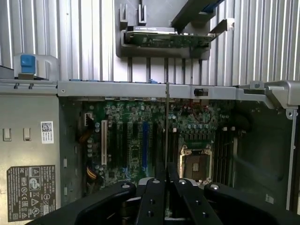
- Which is further into the scene, the spot at pixel x=173, y=17 or the spot at pixel x=49, y=82?
- Probably the spot at pixel x=173, y=17.
- Would you say the spot at pixel x=212, y=36 is behind the CPU socket seen at x=196, y=164, depth-wise, from the camera's view? Return a boolean.
- false
- Estimate the camera's range to the spot at pixel x=124, y=14. Use mm.
- It's 364 millimetres away.
